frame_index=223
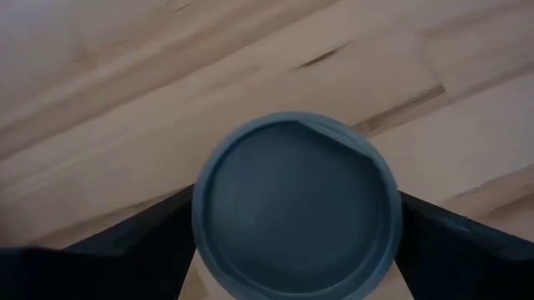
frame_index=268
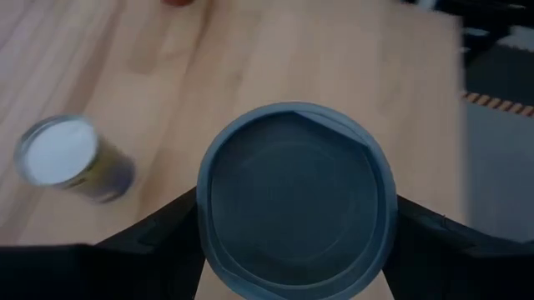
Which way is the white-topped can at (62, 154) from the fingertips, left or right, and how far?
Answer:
0.200 metres to the left, roughly.
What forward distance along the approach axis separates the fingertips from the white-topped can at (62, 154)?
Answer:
About 0.133 metres, forward only.
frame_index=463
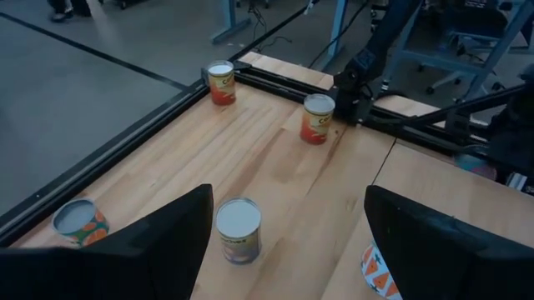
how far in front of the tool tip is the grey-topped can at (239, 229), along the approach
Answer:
Something like 0.228 metres.
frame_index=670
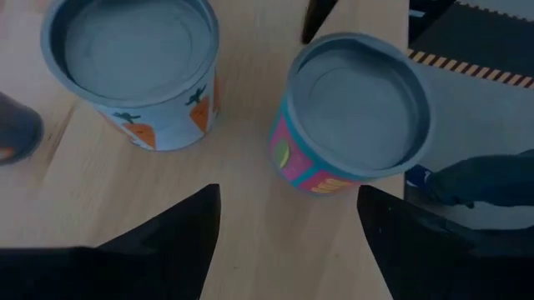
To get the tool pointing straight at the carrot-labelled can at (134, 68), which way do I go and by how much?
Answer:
Move the gripper 0.065 metres to the left and 0.050 metres up.
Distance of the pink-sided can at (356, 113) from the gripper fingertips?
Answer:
roughly 0.047 metres
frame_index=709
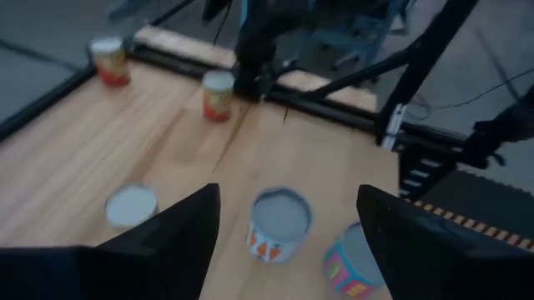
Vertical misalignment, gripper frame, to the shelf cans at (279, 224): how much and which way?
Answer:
Moving 0.109 metres down aligns it.
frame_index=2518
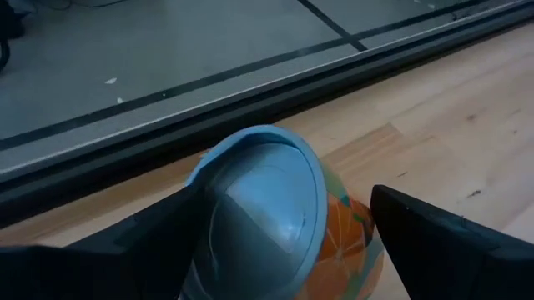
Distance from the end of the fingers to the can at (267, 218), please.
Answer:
0.022 metres.
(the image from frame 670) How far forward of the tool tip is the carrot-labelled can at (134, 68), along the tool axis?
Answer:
Looks like 0.017 metres.
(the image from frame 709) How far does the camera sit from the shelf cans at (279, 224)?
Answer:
It's roughly 0.278 metres from the lens.
